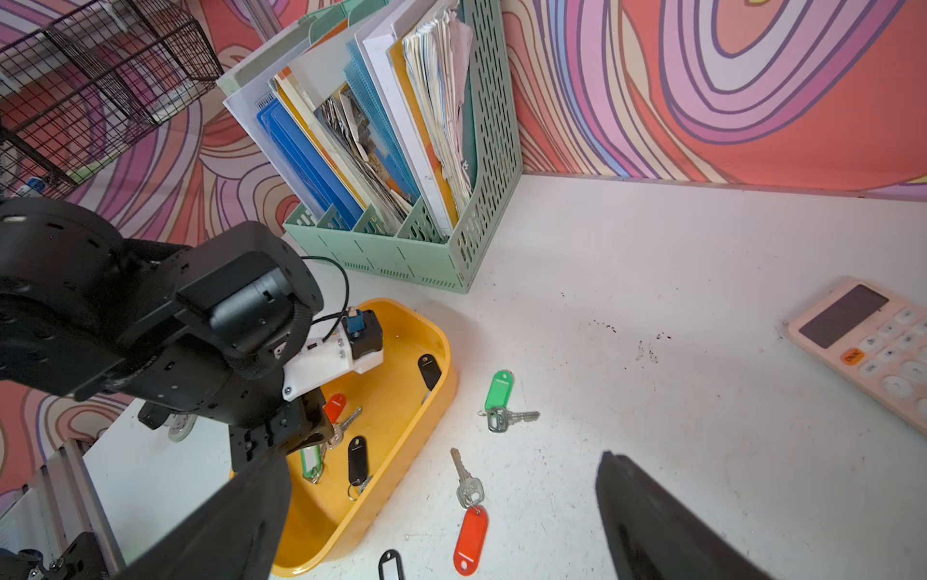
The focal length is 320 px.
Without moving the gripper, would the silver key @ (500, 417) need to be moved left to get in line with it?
yep
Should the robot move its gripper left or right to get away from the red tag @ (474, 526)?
left
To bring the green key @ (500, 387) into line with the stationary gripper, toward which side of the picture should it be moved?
left
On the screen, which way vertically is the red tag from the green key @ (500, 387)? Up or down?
down
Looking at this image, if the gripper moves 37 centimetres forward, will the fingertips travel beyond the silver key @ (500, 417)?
yep
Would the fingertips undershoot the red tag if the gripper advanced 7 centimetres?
yep
